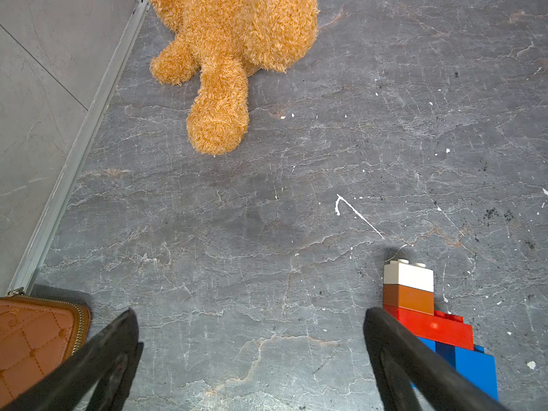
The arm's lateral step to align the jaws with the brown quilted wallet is 21.8 centimeters left.
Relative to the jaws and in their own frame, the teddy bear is 1.0 centimeters right, 11.7 centimeters up and 18.1 centimeters forward.
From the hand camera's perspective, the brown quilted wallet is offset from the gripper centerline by 12.7 centimeters down.
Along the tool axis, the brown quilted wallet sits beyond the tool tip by 8.5 centimeters.
